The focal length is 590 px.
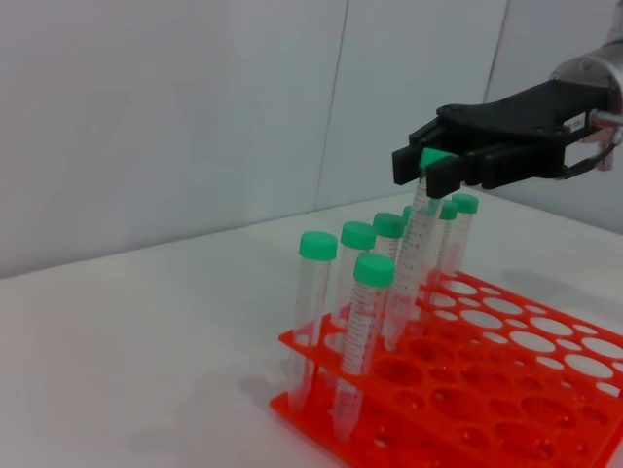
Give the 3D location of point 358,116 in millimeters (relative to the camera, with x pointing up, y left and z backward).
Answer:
(155, -69, -764)

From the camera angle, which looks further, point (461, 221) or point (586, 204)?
point (586, 204)

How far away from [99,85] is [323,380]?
0.308m

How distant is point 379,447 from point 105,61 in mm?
368

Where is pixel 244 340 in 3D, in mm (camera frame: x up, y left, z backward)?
(-78, 45, -446)

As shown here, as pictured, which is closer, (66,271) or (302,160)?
(66,271)

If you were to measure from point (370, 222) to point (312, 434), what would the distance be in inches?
17.20

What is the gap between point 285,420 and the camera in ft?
1.200

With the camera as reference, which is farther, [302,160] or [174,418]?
[302,160]

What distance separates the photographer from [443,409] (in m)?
0.326

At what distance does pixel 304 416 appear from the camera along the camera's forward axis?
0.356 metres

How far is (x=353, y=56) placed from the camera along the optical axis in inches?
28.29

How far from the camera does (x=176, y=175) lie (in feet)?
1.913

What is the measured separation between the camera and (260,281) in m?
0.545

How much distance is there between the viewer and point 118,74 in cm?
50.5

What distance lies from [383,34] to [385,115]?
10.8 cm

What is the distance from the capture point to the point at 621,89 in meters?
0.383

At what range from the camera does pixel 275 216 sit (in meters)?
0.713

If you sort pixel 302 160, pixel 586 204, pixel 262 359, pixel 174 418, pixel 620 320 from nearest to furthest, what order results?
pixel 174 418 < pixel 262 359 < pixel 620 320 < pixel 302 160 < pixel 586 204

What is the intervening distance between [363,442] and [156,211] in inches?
12.95

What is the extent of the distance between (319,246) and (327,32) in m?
0.422

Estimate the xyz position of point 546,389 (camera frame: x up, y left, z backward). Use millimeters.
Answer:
(-89, -140, -347)

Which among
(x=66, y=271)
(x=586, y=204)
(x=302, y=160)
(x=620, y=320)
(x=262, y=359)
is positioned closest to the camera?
(x=262, y=359)
